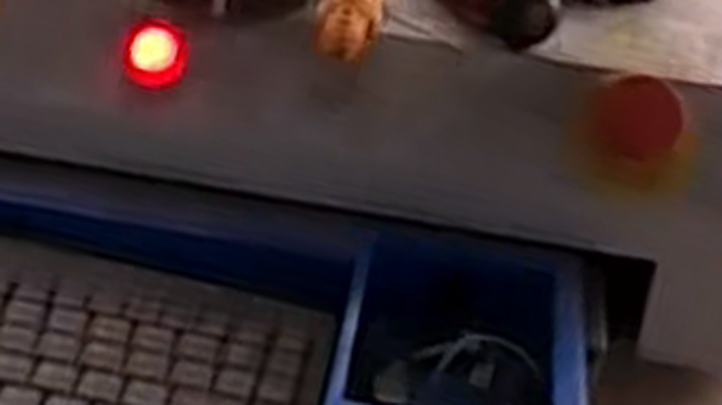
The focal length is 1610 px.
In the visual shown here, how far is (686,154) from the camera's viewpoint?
0.712 metres

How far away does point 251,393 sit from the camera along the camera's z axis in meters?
0.653

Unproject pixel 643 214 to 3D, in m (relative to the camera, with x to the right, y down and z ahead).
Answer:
(0.125, 0.005, 0.728)

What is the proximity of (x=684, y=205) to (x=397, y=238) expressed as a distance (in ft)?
0.421

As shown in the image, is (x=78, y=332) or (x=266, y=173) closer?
(x=78, y=332)

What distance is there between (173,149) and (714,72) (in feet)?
0.825

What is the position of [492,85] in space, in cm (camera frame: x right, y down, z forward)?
(5.9, -5.3, 73.1)

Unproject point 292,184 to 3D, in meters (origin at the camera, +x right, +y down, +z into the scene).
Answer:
(-0.032, -0.008, 0.742)

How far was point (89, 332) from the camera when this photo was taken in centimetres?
67.1

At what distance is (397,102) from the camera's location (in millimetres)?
736

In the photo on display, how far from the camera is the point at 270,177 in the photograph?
2.431ft

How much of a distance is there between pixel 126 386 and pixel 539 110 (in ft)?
0.736

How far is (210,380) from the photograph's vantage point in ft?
2.154

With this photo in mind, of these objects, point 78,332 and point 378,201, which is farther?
point 378,201

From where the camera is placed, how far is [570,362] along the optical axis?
2.224 ft

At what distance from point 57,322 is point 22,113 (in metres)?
0.119

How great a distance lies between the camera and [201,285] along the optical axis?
28.08 inches

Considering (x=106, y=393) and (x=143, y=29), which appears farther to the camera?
(x=143, y=29)

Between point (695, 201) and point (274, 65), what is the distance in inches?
7.72

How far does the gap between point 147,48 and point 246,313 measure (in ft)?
0.430

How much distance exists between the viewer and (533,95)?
728mm
